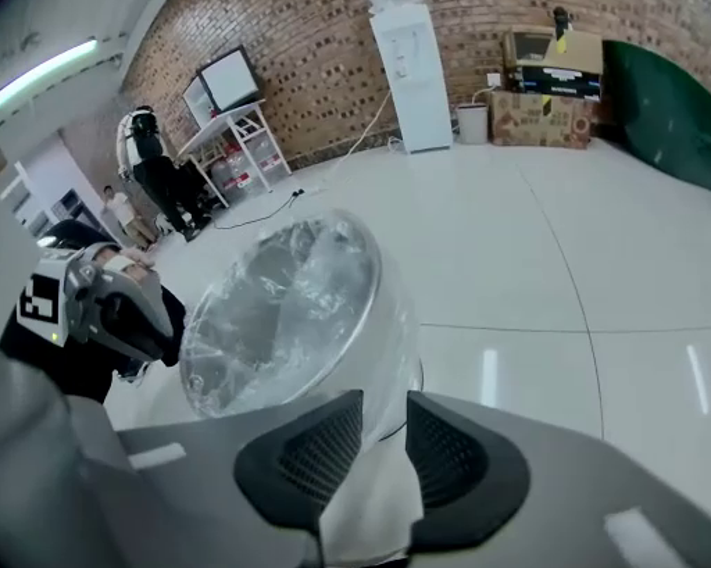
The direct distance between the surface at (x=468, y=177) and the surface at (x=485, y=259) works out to 0.532 metres.
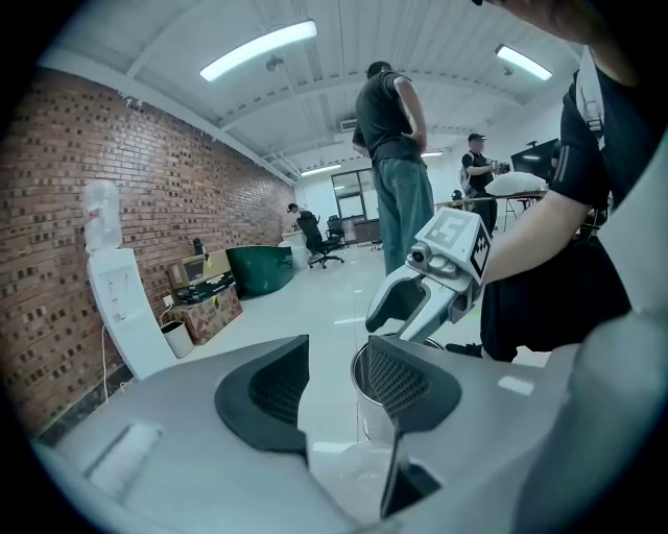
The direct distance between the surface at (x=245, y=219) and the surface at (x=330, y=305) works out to 2.128 metres.
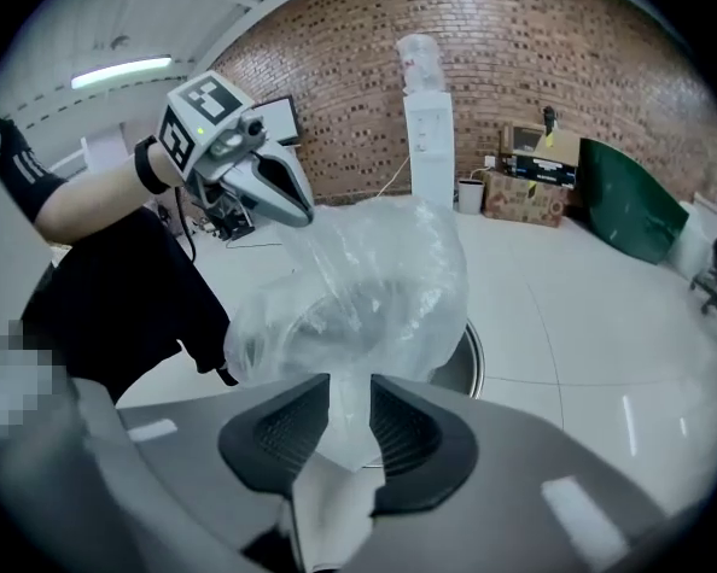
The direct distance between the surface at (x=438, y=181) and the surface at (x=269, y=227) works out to 1.635 metres.
